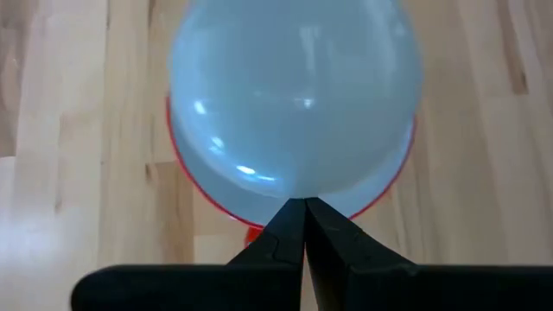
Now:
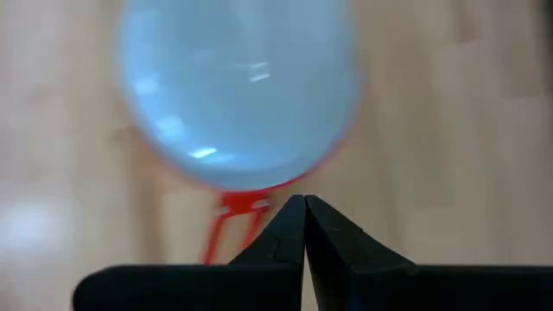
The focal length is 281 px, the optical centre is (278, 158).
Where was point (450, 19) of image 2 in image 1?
[507, 69]
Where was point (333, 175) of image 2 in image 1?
[384, 226]
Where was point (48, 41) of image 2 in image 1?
[99, 71]
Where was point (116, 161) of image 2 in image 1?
[154, 196]
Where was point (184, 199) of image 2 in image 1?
[223, 241]
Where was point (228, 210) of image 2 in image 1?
hidden
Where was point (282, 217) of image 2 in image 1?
on the gripper
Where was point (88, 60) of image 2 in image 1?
[135, 92]
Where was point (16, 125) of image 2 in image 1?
[58, 153]
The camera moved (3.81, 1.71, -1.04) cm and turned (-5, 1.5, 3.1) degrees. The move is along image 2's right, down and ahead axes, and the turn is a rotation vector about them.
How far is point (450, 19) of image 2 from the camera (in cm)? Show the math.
Same point in image 1: (507, 69)
Lens distortion: small
Without the rotation = (507, 69) rotated by (5, -1.5, -3.1) degrees = (497, 31)
Shift in x = 497 − 450 = 47 px
Pixels from centre = 497 − 278 = 219 px
Depth = (focal length × move right − pixels from centre × move ahead) / shift = (281 × 3.81 − 219 × (-1.04)) / 47 = (1070.61 − (-227.76)) / 47 = 1298.37 / 47 = 27.6 cm
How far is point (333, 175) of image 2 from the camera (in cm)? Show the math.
Same point in image 1: (384, 226)
Lens distortion: small
Without the rotation = (384, 226) rotated by (5, -1.5, -3.1) degrees = (377, 195)
Shift in x = 377 − 333 = 44 px
Pixels from centre = 377 − 278 = 99 px
Depth = (focal length × move right − pixels from centre × move ahead) / shift = (281 × 3.81 − 99 × (-1.04)) / 44 = (1070.61 − (-102.96)) / 44 = 1173.57 / 44 = 26.7 cm
